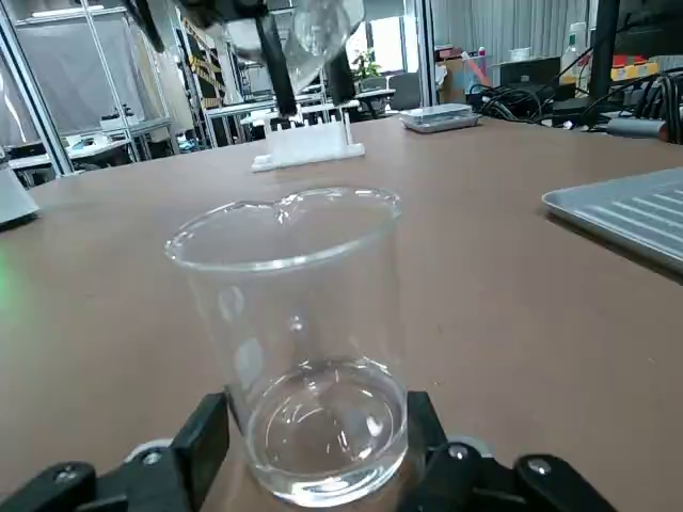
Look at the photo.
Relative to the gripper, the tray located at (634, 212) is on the right.
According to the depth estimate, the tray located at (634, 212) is 13.3 inches from the camera.
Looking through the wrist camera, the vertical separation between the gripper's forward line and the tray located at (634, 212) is 2.8 inches up.
